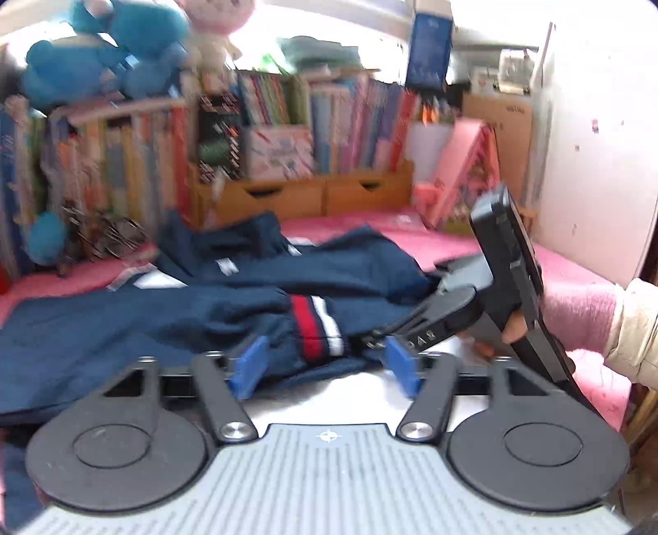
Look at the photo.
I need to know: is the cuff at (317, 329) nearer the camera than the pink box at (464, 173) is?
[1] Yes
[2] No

1

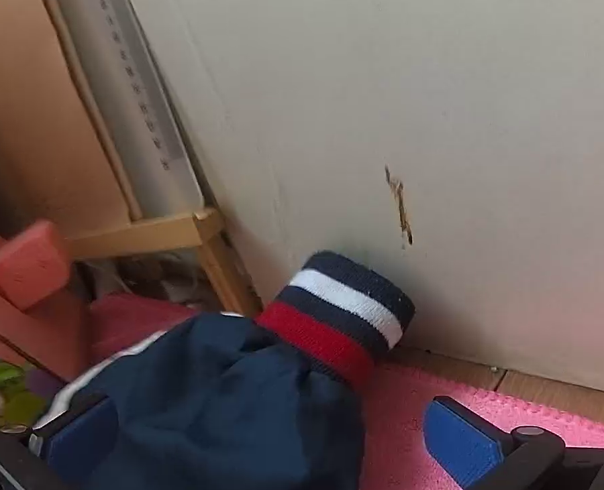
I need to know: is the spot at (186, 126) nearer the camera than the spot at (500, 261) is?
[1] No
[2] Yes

1

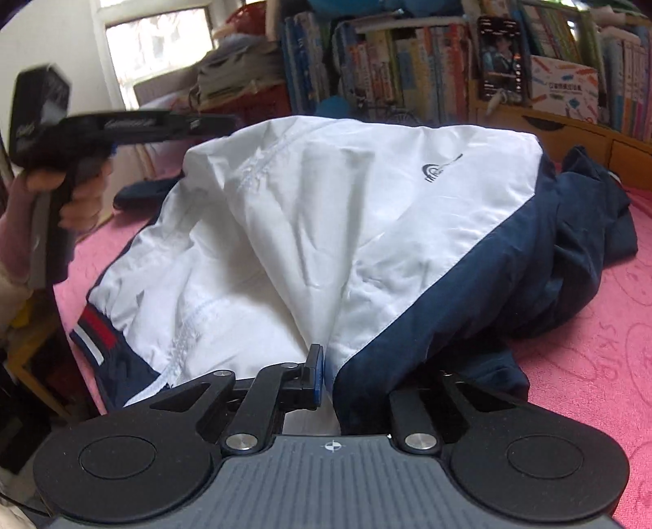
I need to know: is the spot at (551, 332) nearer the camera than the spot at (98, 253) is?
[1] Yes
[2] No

1

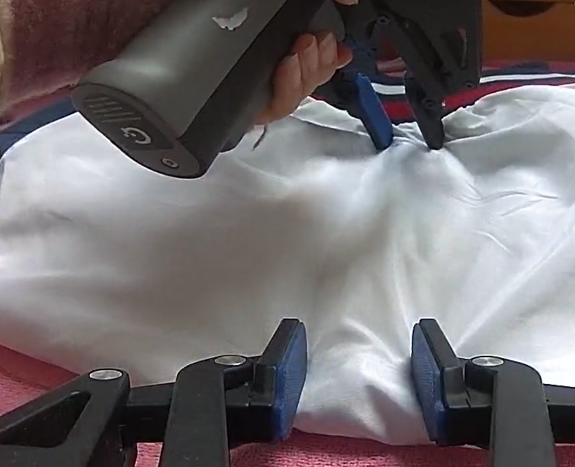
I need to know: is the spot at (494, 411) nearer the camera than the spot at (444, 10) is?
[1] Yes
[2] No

1

